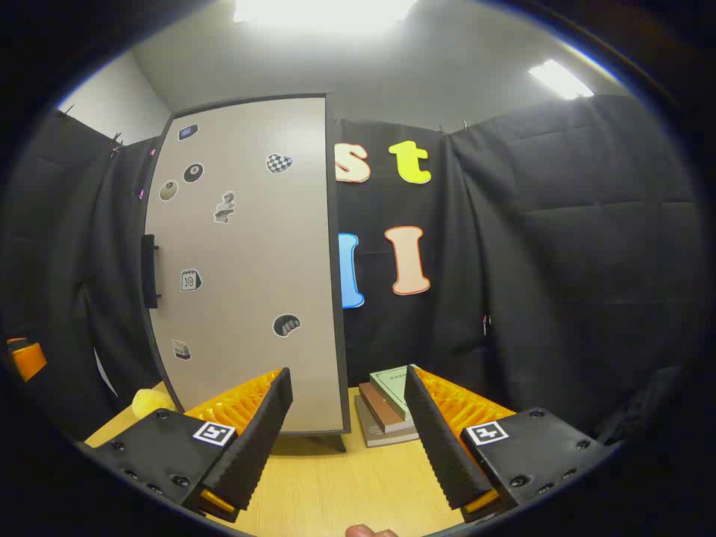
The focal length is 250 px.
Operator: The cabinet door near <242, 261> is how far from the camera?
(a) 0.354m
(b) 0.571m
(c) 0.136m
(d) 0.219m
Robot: a
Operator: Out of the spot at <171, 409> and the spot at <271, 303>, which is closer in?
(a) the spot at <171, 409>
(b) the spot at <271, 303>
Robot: b
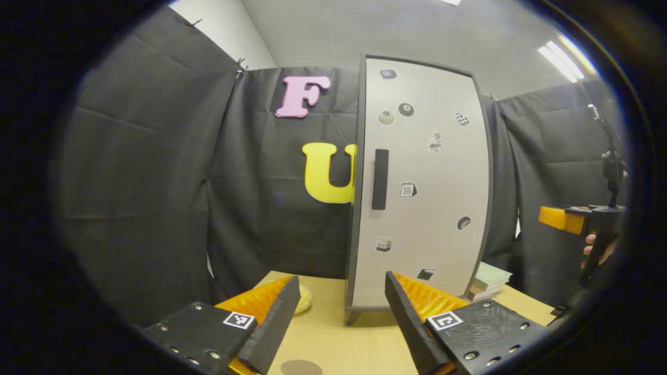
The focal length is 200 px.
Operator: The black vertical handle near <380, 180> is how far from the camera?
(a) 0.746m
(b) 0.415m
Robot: b
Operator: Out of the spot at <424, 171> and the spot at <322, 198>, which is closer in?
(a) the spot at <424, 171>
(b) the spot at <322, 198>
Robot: a
